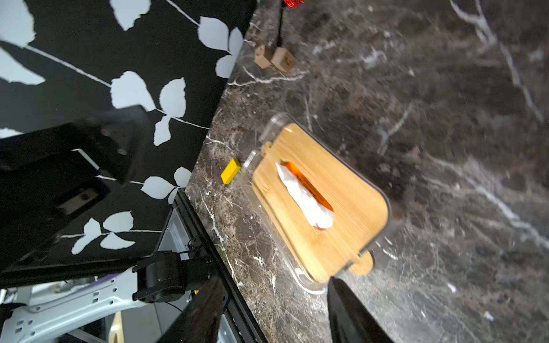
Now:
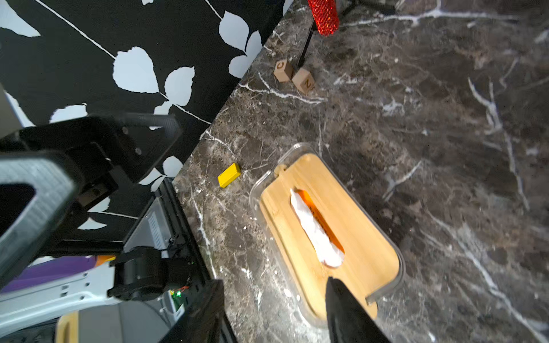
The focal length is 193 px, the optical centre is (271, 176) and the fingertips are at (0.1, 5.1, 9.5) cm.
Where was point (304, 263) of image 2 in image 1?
[298, 231]
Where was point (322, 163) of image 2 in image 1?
[302, 130]
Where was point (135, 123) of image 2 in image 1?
[106, 121]
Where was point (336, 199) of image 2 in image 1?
[320, 161]
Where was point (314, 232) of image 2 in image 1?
[301, 197]
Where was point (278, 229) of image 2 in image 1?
[271, 205]
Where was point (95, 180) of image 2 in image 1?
[81, 184]
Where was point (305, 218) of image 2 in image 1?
[291, 186]
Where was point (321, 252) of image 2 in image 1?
[310, 215]
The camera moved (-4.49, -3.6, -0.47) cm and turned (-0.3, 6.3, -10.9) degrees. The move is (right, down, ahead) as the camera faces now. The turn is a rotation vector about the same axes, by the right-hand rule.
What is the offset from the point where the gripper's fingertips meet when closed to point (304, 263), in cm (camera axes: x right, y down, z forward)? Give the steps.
In image 1: (298, 231)
Lens distortion: small
Corrected for the turn = (298, 231) rotated by (0.3, -6.3, 10.9) degrees = (266, 232)
Parallax in x = 266 − 304 = -38 px
Pixels from centre = 266 − 271 = -5 px
Depth = (focal length × move right − pixels from centre × move ahead) ÷ parallax = (193 × (-4.49) − (-5) × (-0.47)) ÷ (-38) = (-866.57 − 2.35) ÷ (-38) = -868.92 ÷ (-38) = 22.9 cm
Right of the camera ≈ 3.9 cm
Down from the camera ≈ 9.6 cm
Offset = (right, down, depth) − fingertips = (3.9, 9.6, 22.9) − (0.1, 5.1, 9.5) = (3.8, 4.5, 13.4) cm
Between the fingers? no
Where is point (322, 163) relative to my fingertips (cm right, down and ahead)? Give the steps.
In image 1: (302, 130)
Lens distortion: small
Corrected for the turn = (302, 130) rotated by (0.3, -6.3, 10.9) degrees = (289, 134)
Parallax in x = 289 − 322 = -33 px
Pixels from centre = 289 − 271 = 18 px
Depth = (focal length × move right − pixels from centre × move ahead) ÷ parallax = (193 × (-4.49) − 18 × (-0.47)) ÷ (-33) = (-866.57 − (-8.46)) ÷ (-33) = -858.11 ÷ (-33) = 26.0 cm
Right of the camera ≈ 6.8 cm
Down from the camera ≈ -1.6 cm
Offset = (right, down, depth) − fingertips = (6.8, -1.6, 26.0) − (0.1, 5.1, 9.5) = (6.7, -6.7, 16.5) cm
Between the fingers? no
